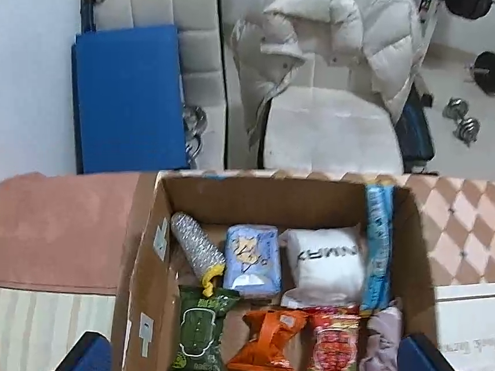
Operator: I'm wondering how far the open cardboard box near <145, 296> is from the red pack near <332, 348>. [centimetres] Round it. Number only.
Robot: 23
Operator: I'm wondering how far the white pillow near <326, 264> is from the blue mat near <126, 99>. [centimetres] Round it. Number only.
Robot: 73
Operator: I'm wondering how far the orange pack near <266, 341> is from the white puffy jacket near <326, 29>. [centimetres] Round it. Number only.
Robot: 97
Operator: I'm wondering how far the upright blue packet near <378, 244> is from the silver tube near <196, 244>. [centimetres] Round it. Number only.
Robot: 23
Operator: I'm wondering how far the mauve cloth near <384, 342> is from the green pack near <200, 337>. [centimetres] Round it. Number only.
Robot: 22
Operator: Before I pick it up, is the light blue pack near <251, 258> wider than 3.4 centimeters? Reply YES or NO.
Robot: YES
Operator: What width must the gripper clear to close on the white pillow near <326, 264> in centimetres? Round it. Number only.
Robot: 9
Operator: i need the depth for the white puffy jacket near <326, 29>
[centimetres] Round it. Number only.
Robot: 96
